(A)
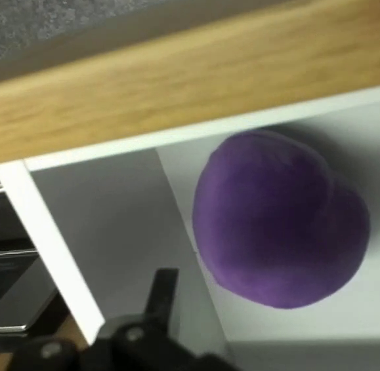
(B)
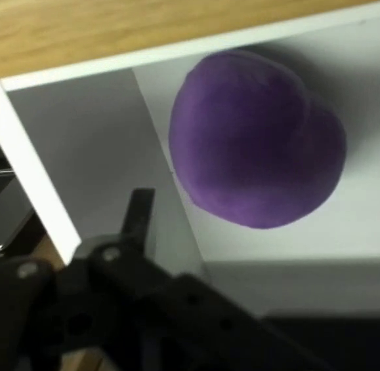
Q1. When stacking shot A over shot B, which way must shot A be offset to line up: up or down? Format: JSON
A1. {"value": "up"}

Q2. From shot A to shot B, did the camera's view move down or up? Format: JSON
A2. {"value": "down"}

